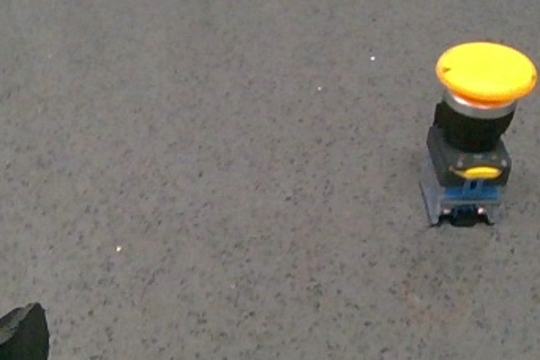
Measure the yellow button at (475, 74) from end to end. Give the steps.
Real size ≈ 3.8 cm
Opposite edges: (436, 74), (536, 74)
Size in pixels = 536 - 436 = 100 px
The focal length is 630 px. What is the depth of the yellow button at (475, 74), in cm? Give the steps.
Depth = focal length * real size / size in pixels = 630 * 3.8 / 100 = 23.9 cm
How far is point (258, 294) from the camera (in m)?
0.260
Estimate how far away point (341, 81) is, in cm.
38.9
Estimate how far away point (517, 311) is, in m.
0.247
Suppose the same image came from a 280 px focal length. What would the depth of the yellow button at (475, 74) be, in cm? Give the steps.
Depth = focal length * real size / size in pixels = 280 * 3.8 / 100 = 10.6 cm
